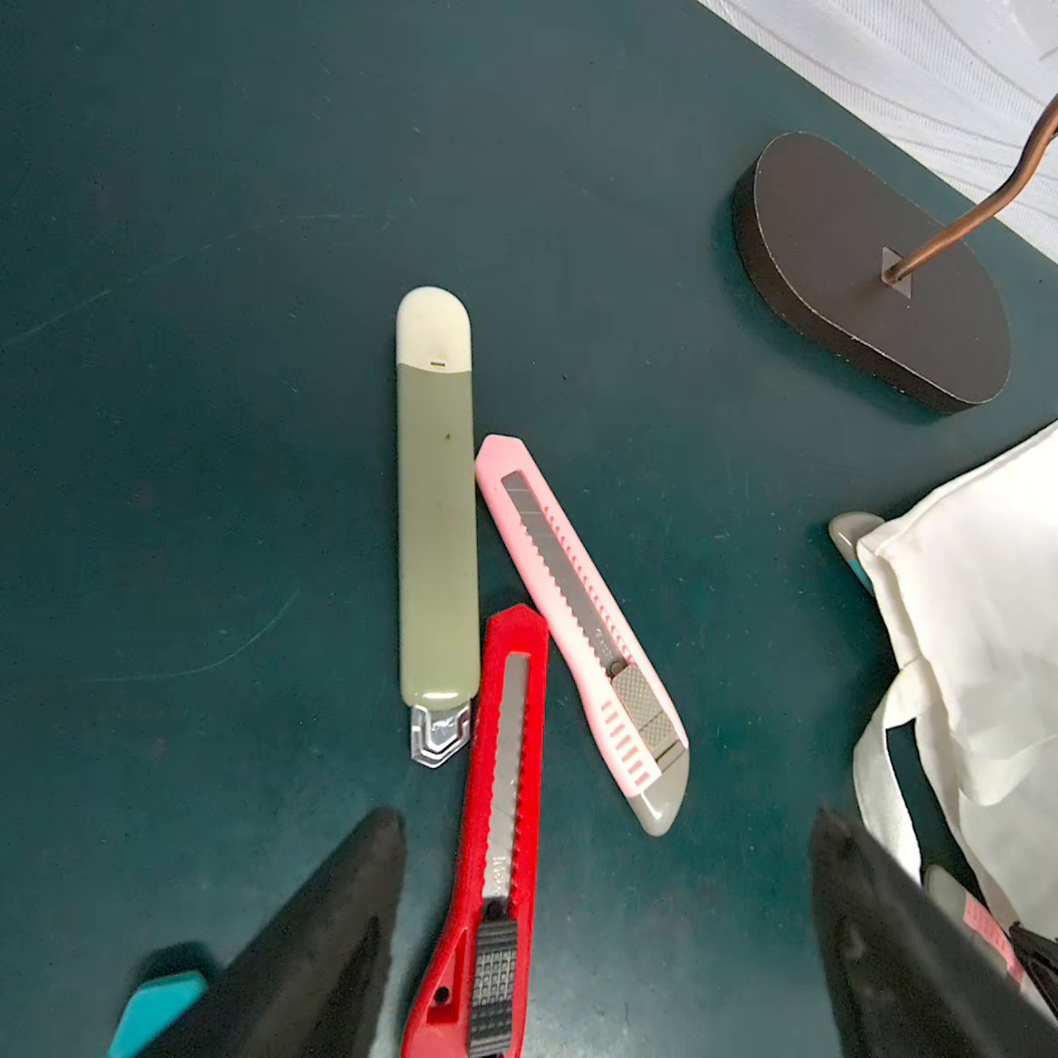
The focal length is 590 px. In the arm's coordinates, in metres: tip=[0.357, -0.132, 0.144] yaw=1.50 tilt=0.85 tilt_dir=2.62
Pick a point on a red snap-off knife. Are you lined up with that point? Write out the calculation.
Red snap-off knife: at (503, 797)
Where the gripper would land, going straight down: (444, 768)
Error right in the image ~ 0.019 m
Error up in the image ~ -0.009 m
Image right, in the arm's axes = (cos(yaw), sin(yaw)) = (cos(1.50), sin(1.50)) = (0.071, 0.997)
Image up, in the arm's axes = (-sin(yaw), cos(yaw)) = (-0.997, 0.071)
Move = error right * image right + error up * image up = 0.019 * (0.071, 0.997) + (-0.009) * (-0.997, 0.071) = (0.010, 0.018) m
New position = tip + move = (0.357, -0.132) + (0.010, 0.018) = (0.367, -0.114) m
Length of the move = sqrt(0.010**2 + 0.018**2) = 0.021 m
Lined up (within 0.02 m)? 0.021 >= 0.02, so no
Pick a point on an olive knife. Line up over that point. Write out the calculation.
Olive knife: at (437, 530)
Where the gripper would land, going straight down: (444, 768)
Error right in the image ~ -0.011 m
Error up in the image ~ 0.076 m
Image right, in the arm's axes = (cos(yaw), sin(yaw)) = (cos(1.50), sin(1.50)) = (0.071, 0.997)
Image up, in the arm's axes = (-sin(yaw), cos(yaw)) = (-0.997, 0.071)
Move = error right * image right + error up * image up = -0.011 * (0.071, 0.997) + 0.076 * (-0.997, 0.071) = (-0.077, -0.006) m
New position = tip + move = (0.357, -0.132) + (-0.077, -0.006) = (0.280, -0.138) m
Length of the move = sqrt((-0.077)**2 + (-0.006)**2) = 0.077 m
Already lined up (within 0.02 m)? 0.077 >= 0.02, so no
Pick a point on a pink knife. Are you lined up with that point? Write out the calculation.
Pink knife: at (577, 604)
Where the gripper would land, going straight down: (444, 768)
Error right in the image ~ 0.045 m
Error up in the image ~ 0.055 m
Image right, in the arm's axes = (cos(yaw), sin(yaw)) = (cos(1.50), sin(1.50)) = (0.071, 0.997)
Image up, in the arm's axes = (-sin(yaw), cos(yaw)) = (-0.997, 0.071)
Move = error right * image right + error up * image up = 0.045 * (0.071, 0.997) + 0.055 * (-0.997, 0.071) = (-0.052, 0.049) m
New position = tip + move = (0.357, -0.132) + (-0.052, 0.049) = (0.305, -0.083) m
Length of the move = sqrt((-0.052)**2 + 0.049**2) = 0.071 m
Lined up (within 0.02 m)? 0.071 >= 0.02, so no
